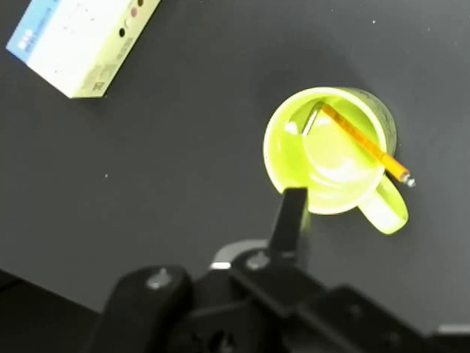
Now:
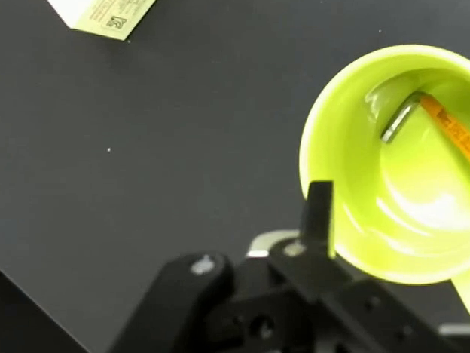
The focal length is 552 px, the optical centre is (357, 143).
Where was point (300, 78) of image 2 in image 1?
[240, 103]
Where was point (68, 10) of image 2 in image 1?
[66, 86]
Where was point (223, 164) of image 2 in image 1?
[197, 169]
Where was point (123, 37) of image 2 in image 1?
[101, 94]
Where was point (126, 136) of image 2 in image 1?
[118, 163]
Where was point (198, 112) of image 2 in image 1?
[171, 138]
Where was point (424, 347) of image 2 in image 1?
on the gripper
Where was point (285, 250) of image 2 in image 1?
on the gripper
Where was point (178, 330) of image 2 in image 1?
on the gripper
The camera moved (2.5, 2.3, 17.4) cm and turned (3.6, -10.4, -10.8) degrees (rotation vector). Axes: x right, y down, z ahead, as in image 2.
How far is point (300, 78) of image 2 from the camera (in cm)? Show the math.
Same point in image 1: (240, 103)
Lens distortion: small
Corrected for the turn = (240, 103) rotated by (-3.6, 10.4, 10.8) degrees = (348, 127)
Parallax in y = 127 - 78 = 49 px
Pixels from centre = 127 - 143 = -16 px
Depth = (focal length * move down - pixels from centre * move ahead) / parallax = (552 * 2.3 - (-16) * 17.4) / 49 = (1269.6 - (-278.4)) / 49 = 1548 / 49 = 31.6 cm
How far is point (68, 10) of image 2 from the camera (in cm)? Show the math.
Same point in image 1: (66, 86)
Lens distortion: small
Corrected for the turn = (66, 86) rotated by (-3.6, 10.4, 10.8) degrees = (196, 83)
Parallax in x = 196 - 68 = 128 px
Pixels from centre = 196 - 357 = -161 px
Depth = (focal length * move right - pixels from centre * move ahead) / parallax = (552 * 2.5 - (-161) * 17.4) / 128 = (1380 - (-2801.4)) / 128 = 4181.4 / 128 = 32.7 cm
